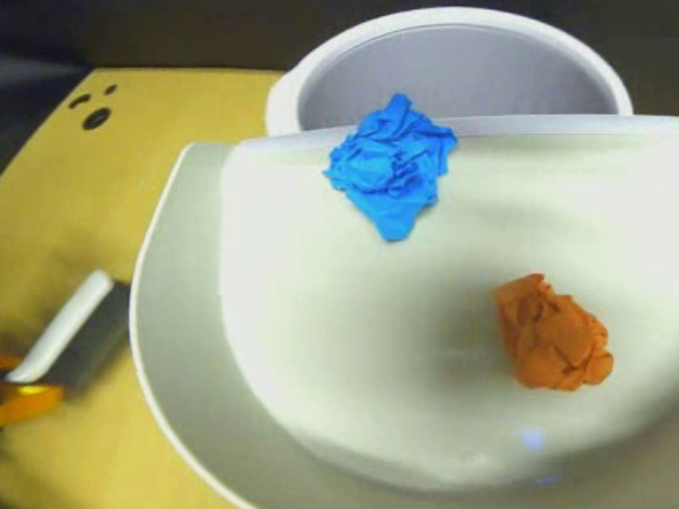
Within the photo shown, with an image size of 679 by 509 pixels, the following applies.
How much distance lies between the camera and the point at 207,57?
28.01 inches

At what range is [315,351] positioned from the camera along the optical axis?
170 mm

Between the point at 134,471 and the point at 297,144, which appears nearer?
the point at 297,144

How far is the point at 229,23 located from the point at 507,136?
57.1cm

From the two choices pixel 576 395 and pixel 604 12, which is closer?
pixel 576 395

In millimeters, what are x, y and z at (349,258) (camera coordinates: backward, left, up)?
(-179, -3, -2)

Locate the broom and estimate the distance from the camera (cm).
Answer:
(76, 331), 49.9 cm

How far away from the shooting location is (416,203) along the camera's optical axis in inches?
6.75

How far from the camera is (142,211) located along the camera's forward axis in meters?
0.643

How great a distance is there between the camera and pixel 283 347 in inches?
6.83

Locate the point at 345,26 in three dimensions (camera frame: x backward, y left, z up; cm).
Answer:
(-55.7, 0.9, 30.3)

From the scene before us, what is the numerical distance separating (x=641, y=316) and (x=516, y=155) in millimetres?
74

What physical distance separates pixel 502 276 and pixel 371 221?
0.050 m

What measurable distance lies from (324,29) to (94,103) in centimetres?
49.3

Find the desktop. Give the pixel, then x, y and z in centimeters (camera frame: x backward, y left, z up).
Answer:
(94, 477), at (-45.8, 28.0, -25.0)

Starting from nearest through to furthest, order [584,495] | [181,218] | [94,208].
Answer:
[584,495] < [181,218] < [94,208]

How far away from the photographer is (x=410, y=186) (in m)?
0.172

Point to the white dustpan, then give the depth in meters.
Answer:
(479,477), 0.137 meters

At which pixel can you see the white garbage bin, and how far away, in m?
(447, 65), 0.420 m

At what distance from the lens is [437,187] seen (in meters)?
0.173

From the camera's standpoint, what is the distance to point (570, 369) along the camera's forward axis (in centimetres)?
14.2

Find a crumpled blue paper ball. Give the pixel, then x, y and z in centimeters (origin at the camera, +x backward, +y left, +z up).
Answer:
(389, 166), at (-17.0, -1.6, 3.3)
